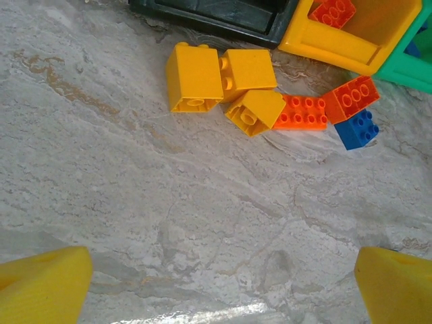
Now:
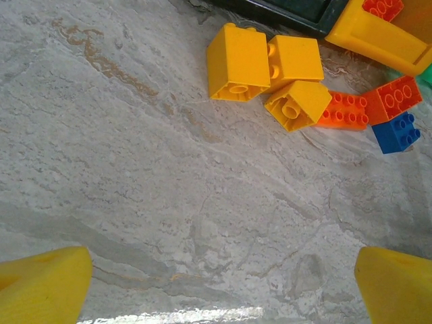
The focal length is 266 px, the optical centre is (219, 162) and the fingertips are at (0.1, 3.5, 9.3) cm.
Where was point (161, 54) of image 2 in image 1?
[121, 75]
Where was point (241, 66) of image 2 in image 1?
[194, 82]
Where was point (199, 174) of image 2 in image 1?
[164, 183]
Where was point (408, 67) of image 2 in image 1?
[362, 67]
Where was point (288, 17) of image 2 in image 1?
[239, 31]
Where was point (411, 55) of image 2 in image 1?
[363, 56]
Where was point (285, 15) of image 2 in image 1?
[235, 30]
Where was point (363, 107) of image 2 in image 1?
[322, 108]
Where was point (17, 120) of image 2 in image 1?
out of view
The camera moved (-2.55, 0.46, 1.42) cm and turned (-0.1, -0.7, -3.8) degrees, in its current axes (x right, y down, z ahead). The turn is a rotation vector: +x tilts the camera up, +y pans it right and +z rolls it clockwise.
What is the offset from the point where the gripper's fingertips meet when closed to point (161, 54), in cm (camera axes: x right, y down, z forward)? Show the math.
Same point in image 1: (121, 75)
Lens distortion: small
Without the rotation = (121, 75) rotated by (0.1, 0.7, 3.8) degrees = (131, 69)
Parallax in x = 131 - 161 = -30 px
Pixels from centre = 131 - 219 = -88 px
Depth = (focal length * move right - pixels from centre * move ahead) / parallax = (266 * (-2.55) - (-88) * 1.42) / (-30) = (-678.3 - (-124.96)) / (-30) = -553.34 / (-30) = 18.4 cm
Right of the camera = (x - centre x) * depth / focal length = (161 - 219) * 18.4 / 266 = -4.0 cm
Down from the camera = (y - centre y) * depth / focal length = (54 - 162) * 18.4 / 266 = -7.5 cm
From the fingertips = (right, down, depth) - fingertips = (-4.0, -7.5, 18.4) - (0.1, 3.5, 9.3) = (-4.1, -11.0, 9.1) cm
Would closing now pinch that exact spot? no
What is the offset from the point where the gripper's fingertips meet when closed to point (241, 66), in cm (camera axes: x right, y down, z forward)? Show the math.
Same point in image 1: (194, 82)
Lens distortion: small
Without the rotation = (194, 82) rotated by (0.1, 0.7, 3.8) degrees = (203, 80)
Parallax in x = 203 - 241 = -38 px
Pixels from centre = 203 - 219 = -16 px
Depth = (focal length * move right - pixels from centre * move ahead) / parallax = (266 * (-2.55) - (-16) * 1.42) / (-38) = (-678.3 - (-22.72)) / (-38) = -655.58 / (-38) = 17.3 cm
Right of the camera = (x - centre x) * depth / focal length = (241 - 219) * 17.3 / 266 = 1.4 cm
Down from the camera = (y - centre y) * depth / focal length = (66 - 162) * 17.3 / 266 = -6.2 cm
From the fingertips = (right, down, depth) - fingertips = (1.4, -6.2, 17.3) - (0.1, 3.5, 9.3) = (1.3, -9.7, 8.0) cm
Would closing now pinch that exact spot? no
